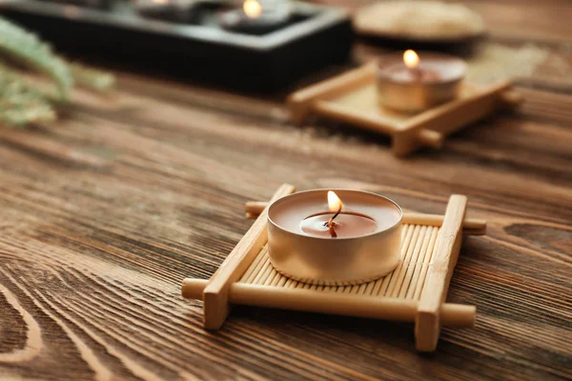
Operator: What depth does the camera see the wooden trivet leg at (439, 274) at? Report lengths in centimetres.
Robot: Roughly 29.5 cm.
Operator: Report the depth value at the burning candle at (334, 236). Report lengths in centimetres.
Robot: It's 29.8 cm away.
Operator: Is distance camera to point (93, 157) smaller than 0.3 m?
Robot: nope
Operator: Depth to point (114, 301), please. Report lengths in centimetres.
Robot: The camera is 31.5 cm from point (114, 301).
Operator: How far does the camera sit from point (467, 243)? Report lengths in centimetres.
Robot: About 34.4 cm.
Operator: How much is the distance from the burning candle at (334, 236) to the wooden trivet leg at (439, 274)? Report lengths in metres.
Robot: It's about 0.032 m.
